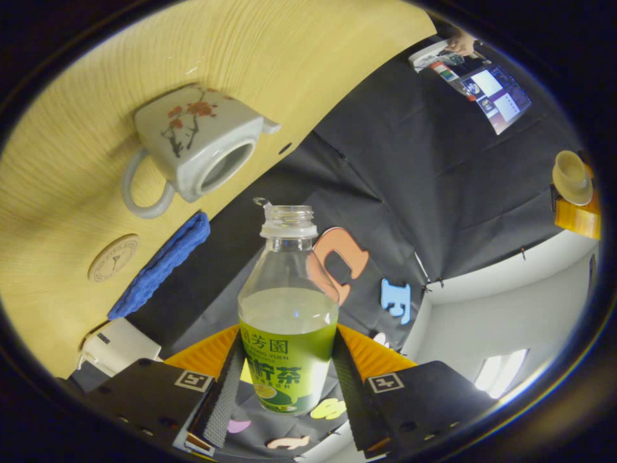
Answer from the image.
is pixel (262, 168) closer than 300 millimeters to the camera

no

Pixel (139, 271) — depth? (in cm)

About 27.0 centimeters from the camera.

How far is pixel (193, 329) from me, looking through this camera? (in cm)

Pixel (193, 329) sits about 49.7 centimeters away.

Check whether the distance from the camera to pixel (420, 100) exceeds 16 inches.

yes

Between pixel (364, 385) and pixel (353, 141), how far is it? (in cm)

~105.1 centimeters

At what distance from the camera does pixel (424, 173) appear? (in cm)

Pixel (424, 173) sits about 88.9 centimeters away.

